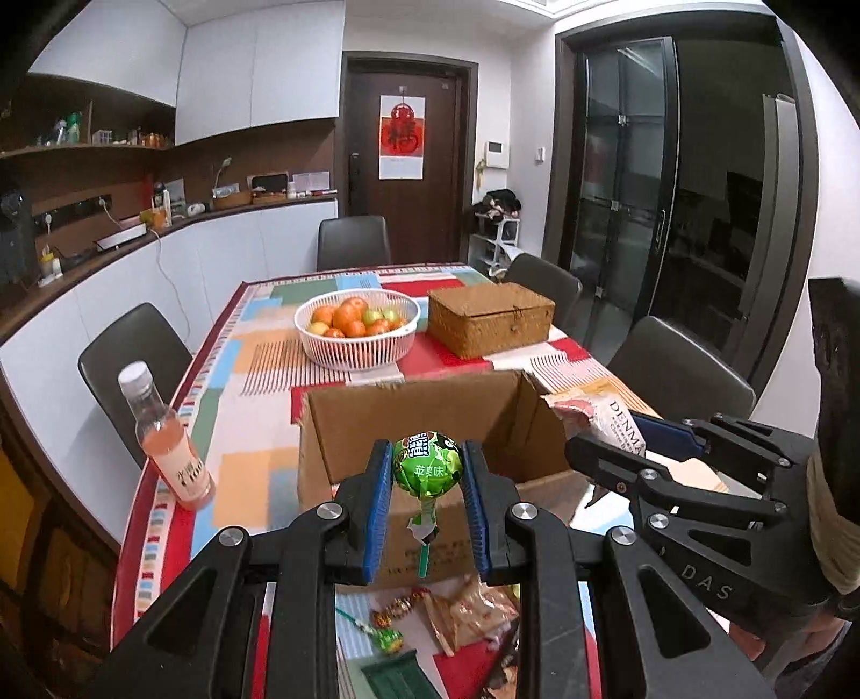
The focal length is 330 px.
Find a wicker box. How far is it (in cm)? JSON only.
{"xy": [488, 318], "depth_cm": 62.1}
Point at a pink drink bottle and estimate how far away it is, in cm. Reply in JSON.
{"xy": [167, 440], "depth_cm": 27.3}
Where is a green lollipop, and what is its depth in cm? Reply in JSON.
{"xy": [428, 463], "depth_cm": 10.5}
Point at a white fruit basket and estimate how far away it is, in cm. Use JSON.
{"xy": [358, 327], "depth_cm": 59.1}
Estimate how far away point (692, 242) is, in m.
2.303
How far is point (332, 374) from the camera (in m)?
0.589
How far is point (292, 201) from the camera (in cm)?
165.2
